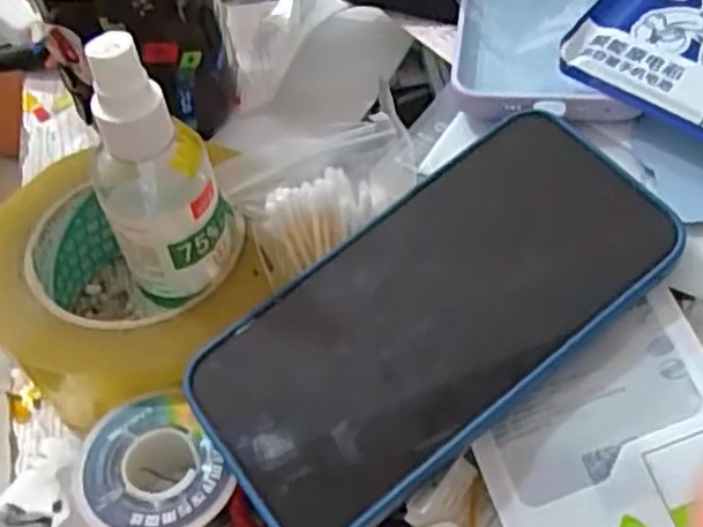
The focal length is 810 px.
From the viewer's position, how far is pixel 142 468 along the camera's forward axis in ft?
0.907

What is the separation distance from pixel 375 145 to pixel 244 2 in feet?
0.616

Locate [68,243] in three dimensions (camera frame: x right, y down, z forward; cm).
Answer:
(-11.7, -0.8, 34.2)

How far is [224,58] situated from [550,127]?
0.182m

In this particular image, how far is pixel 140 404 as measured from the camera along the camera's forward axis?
285 millimetres

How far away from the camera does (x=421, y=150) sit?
315 millimetres

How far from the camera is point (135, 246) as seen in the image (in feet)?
0.934

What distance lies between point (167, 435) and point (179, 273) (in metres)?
0.057

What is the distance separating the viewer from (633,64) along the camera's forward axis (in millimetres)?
292

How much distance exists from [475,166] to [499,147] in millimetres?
12

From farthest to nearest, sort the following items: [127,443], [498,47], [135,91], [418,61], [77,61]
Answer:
[418,61], [77,61], [498,47], [127,443], [135,91]

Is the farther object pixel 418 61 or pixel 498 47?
pixel 418 61

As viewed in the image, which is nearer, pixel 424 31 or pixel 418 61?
pixel 424 31

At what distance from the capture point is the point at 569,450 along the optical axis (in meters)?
0.252

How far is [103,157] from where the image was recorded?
26.5 centimetres

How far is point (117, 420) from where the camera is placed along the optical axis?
0.282 m

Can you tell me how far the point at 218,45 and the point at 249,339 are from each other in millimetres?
174

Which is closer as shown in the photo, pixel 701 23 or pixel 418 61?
pixel 701 23

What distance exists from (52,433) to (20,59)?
0.784ft

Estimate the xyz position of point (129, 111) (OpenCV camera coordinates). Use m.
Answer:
(-0.068, -0.047, 0.250)

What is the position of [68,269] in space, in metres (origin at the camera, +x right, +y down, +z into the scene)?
(-0.119, 0.002, 0.348)

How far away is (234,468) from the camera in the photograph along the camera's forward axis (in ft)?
0.852

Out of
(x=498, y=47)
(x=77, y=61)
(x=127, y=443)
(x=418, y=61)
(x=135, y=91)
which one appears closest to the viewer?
(x=135, y=91)
